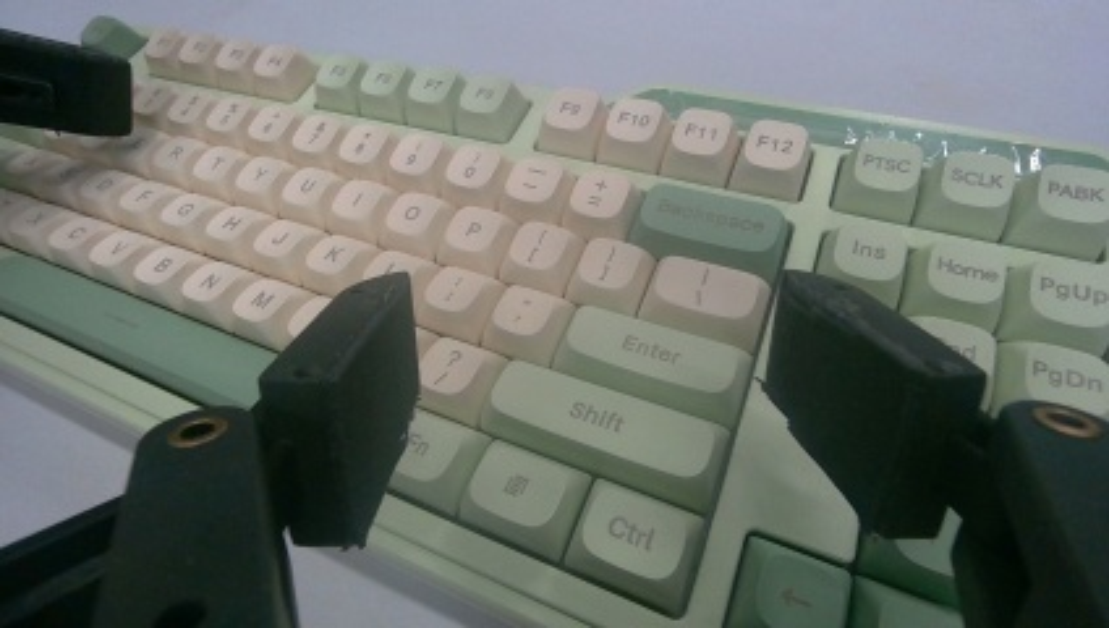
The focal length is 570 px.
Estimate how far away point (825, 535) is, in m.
0.10
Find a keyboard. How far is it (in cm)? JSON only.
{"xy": [610, 498], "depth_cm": 10.8}
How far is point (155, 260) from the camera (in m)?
0.16
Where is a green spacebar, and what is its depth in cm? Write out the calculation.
Location: (205, 365)
Edges: (114, 361), (138, 301)
Size in the image = √((138 - 114)² + (361 - 301)²) = 65 px
Actual size ≈ 1.7 cm
Distance = focal length × actual size / size in the image = 570 × 1.7 / 65 = 14.9 cm
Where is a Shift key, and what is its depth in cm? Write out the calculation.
Location: (613, 435)
Edges: (492, 390), (718, 472)
Size in the image = √((718 - 492)² + (472 - 390)²) = 240 px
Actual size ≈ 4.9 cm
Distance = focal length × actual size / size in the image = 570 × 4.9 / 240 = 11.6 cm
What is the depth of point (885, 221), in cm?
13.9
